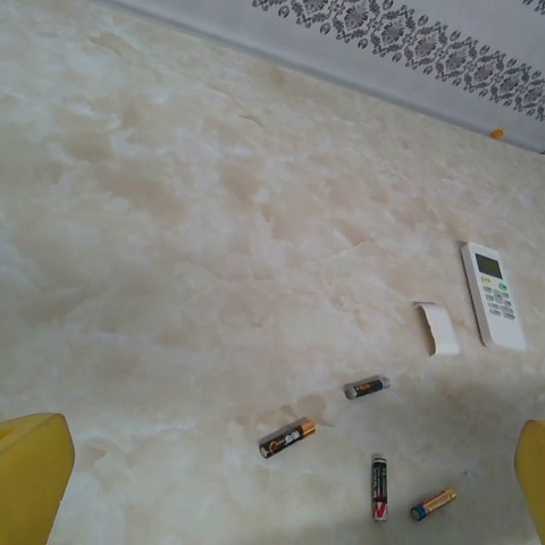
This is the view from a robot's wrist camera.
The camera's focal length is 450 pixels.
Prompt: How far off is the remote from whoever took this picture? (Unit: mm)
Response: 481 mm

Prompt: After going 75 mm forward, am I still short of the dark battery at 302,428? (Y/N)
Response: Y

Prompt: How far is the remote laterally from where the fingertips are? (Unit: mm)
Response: right by 219 mm

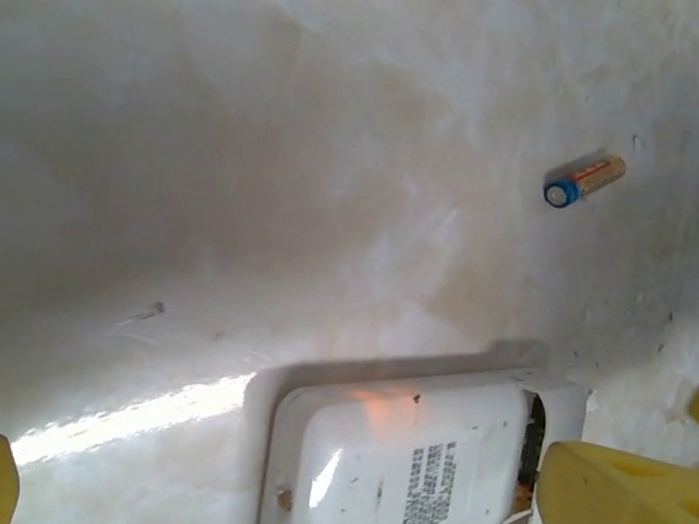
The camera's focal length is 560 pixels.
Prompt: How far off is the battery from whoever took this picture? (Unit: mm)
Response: 199 mm

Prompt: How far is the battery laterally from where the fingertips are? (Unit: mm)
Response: right by 103 mm

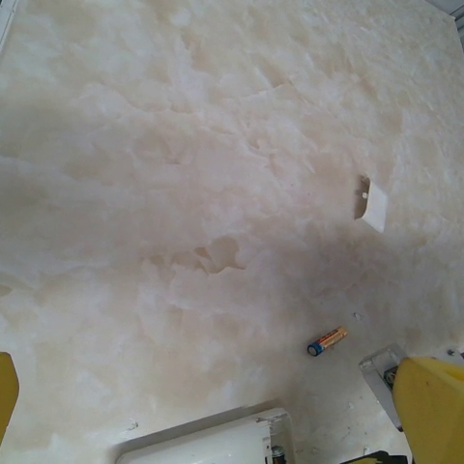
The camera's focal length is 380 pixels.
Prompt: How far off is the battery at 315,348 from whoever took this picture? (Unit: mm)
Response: 305 mm

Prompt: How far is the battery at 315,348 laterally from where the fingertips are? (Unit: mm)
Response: right by 89 mm

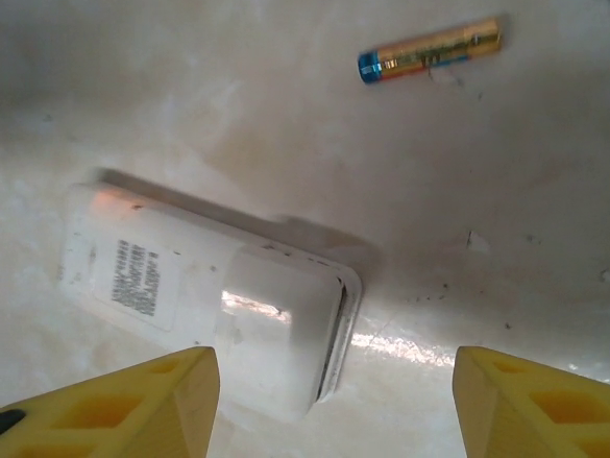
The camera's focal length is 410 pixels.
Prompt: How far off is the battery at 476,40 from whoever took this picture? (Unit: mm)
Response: 118 mm

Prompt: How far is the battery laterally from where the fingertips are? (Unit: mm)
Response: right by 41 mm

